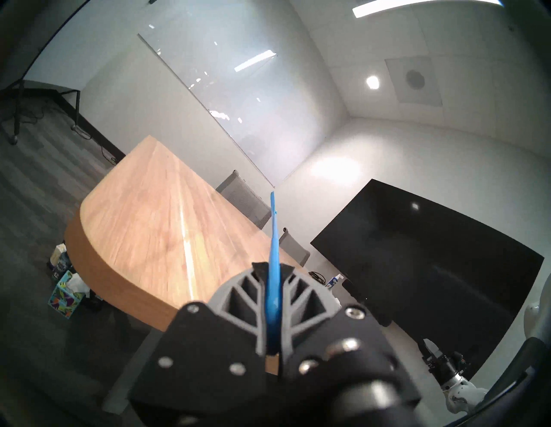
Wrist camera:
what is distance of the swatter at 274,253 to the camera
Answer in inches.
About 5.5 in
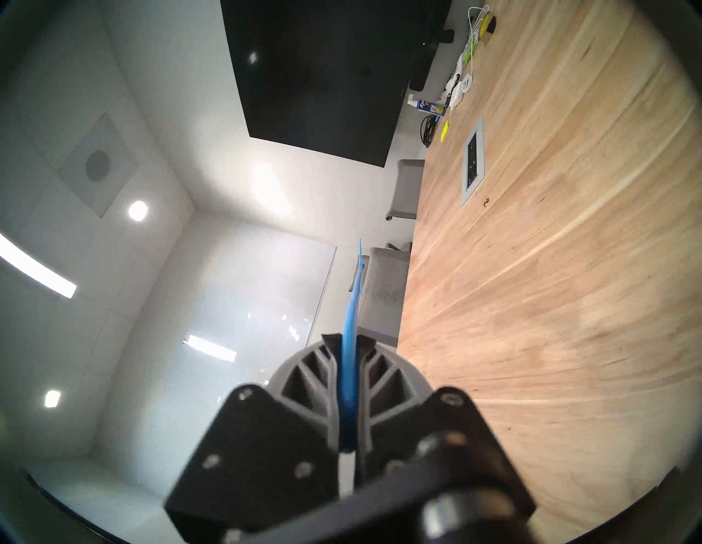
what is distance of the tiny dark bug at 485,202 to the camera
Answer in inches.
About 21.4 in
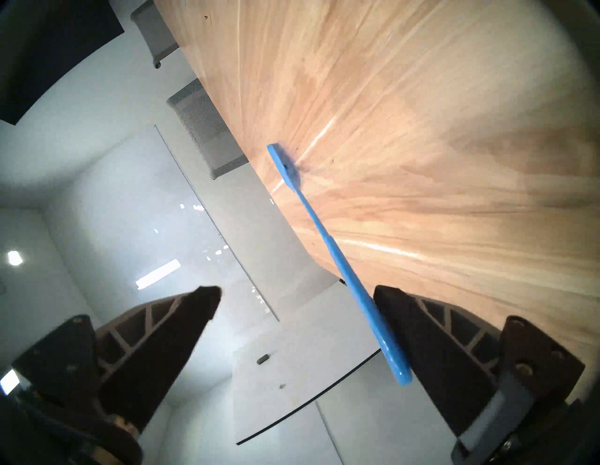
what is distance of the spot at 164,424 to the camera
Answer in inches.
About 85.3 in
